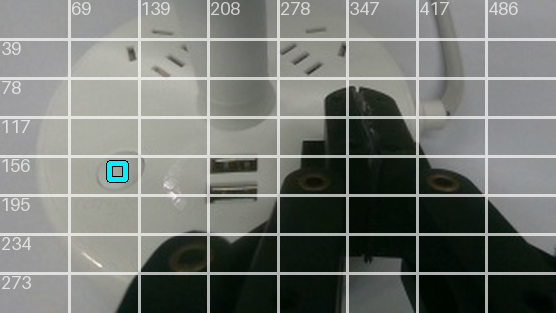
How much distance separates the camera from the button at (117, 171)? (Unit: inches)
about 4.0 inches
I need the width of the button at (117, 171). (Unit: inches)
about 0.5 inches
